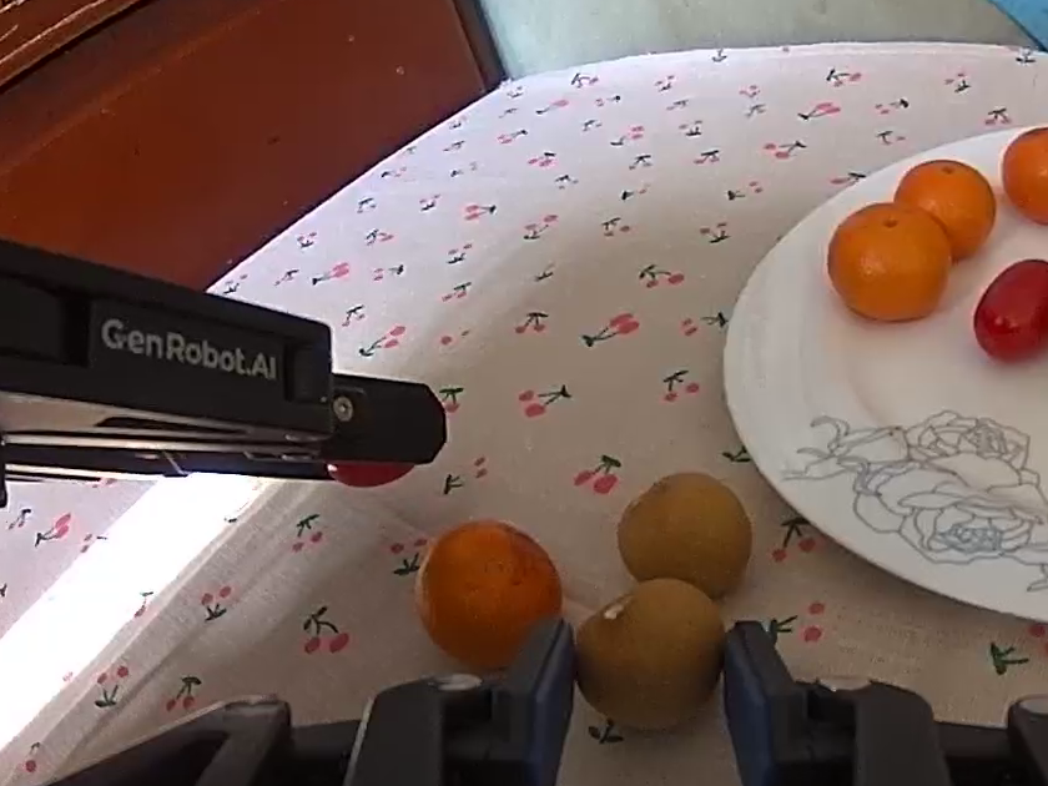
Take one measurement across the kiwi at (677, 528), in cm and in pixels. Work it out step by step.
Physical span: about 2.8 cm
Edge pixels: (622, 515), (752, 546)
Span in the image = sqrt((752 - 622)^2 + (546 - 515)^2) = 134 px
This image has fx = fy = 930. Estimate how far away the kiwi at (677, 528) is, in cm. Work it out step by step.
Distance from the camera = focal length * physical span / span in the image = 930 * 2.8 / 134 = 19.4 cm
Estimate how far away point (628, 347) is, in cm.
27.9
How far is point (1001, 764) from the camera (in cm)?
8.4
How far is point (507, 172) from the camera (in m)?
0.410
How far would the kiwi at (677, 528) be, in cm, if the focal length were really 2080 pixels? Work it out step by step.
Distance from the camera = focal length * physical span / span in the image = 2080 * 2.8 / 134 = 43.5 cm
